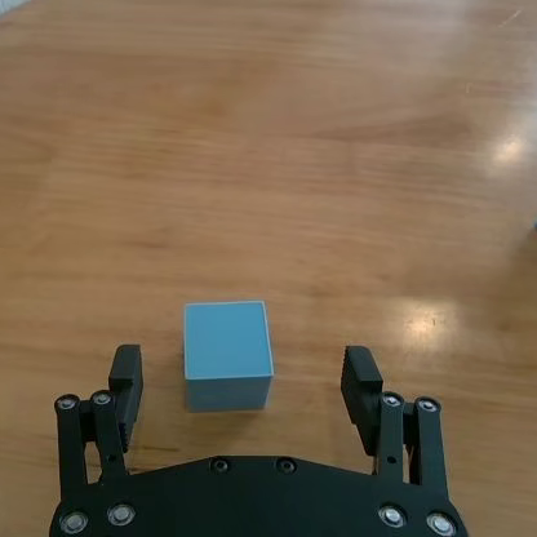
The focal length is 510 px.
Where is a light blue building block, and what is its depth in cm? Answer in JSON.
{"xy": [230, 365], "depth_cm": 17.4}
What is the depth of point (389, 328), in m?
0.22
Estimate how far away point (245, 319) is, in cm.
18.6
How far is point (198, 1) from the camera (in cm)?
40.6
